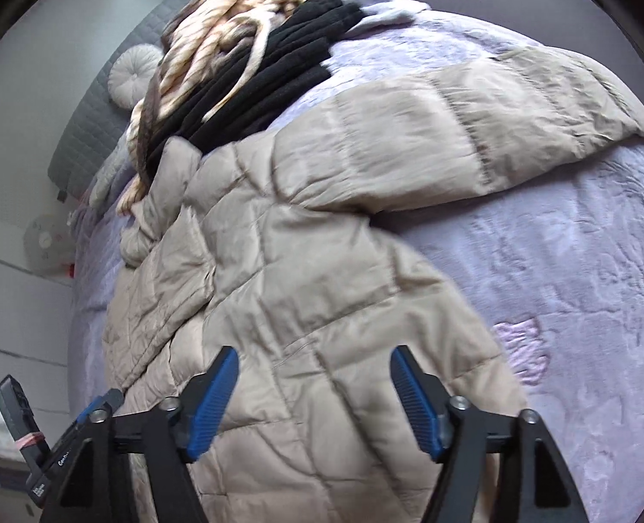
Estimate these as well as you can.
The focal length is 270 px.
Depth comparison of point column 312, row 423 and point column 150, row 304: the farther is point column 150, row 304.
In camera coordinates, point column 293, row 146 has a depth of 219 mm.
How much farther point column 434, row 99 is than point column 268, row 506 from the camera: 45 mm.
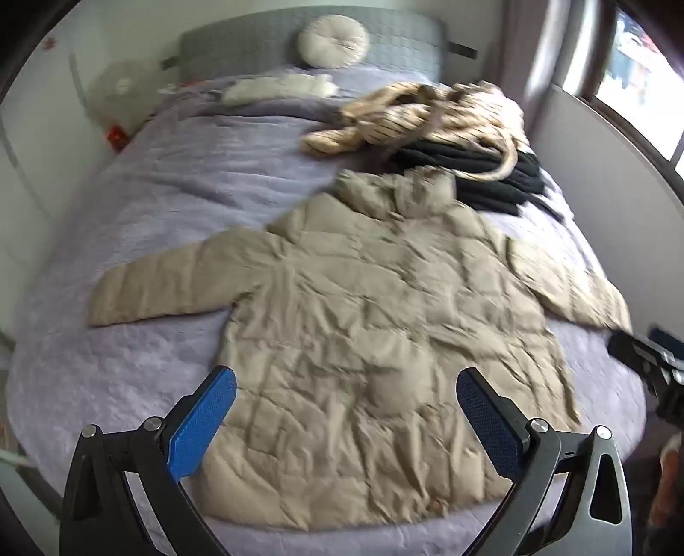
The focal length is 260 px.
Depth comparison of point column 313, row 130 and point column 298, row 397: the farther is point column 313, row 130.
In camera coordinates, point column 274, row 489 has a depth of 211 mm.
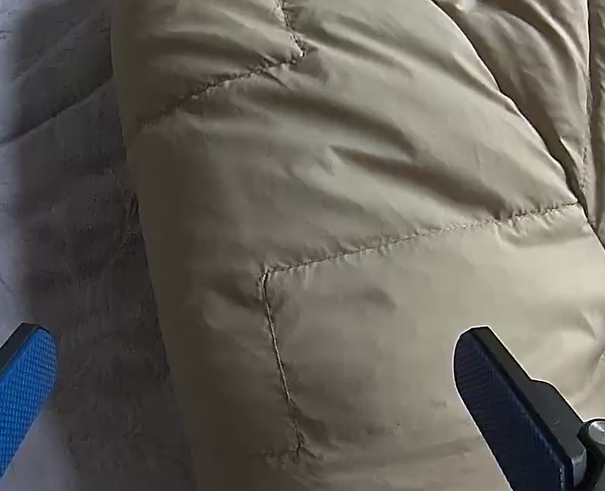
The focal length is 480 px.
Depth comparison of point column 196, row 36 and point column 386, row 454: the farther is point column 196, row 36.
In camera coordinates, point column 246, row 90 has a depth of 160 mm.
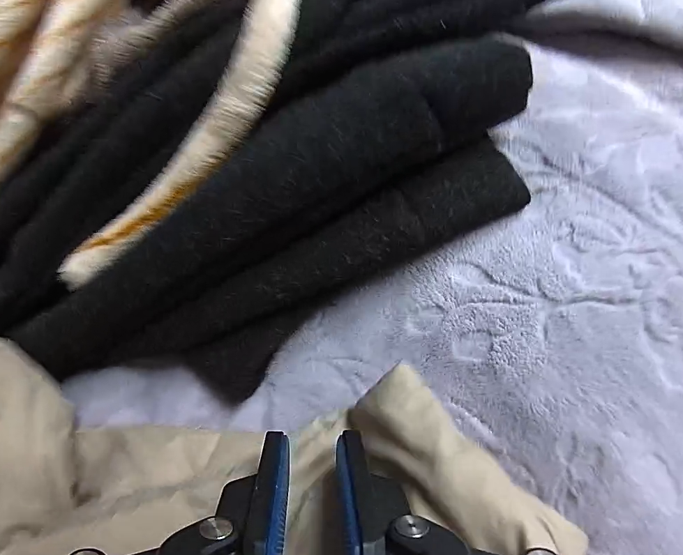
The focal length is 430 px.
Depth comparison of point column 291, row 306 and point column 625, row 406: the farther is point column 291, row 306.
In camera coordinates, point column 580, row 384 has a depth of 137 mm.
